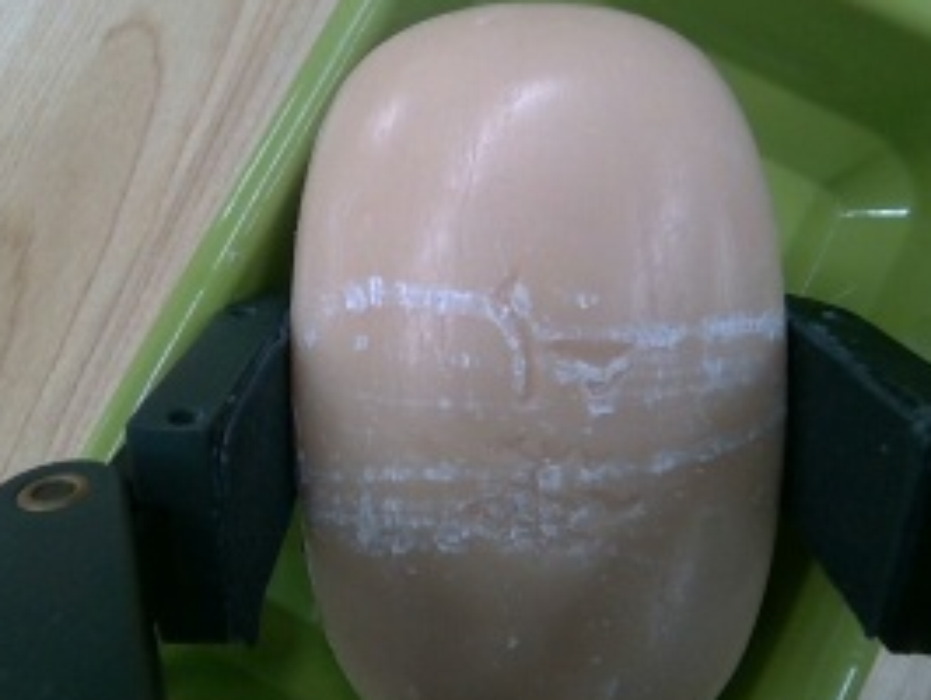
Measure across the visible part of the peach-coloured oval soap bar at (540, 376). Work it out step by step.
True size ~ 5.2 cm
Edges: (295, 376), (782, 376)
Size in the image = 782 - 295 = 487 px
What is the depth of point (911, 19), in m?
0.090
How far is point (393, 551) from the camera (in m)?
0.077
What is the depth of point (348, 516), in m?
0.078
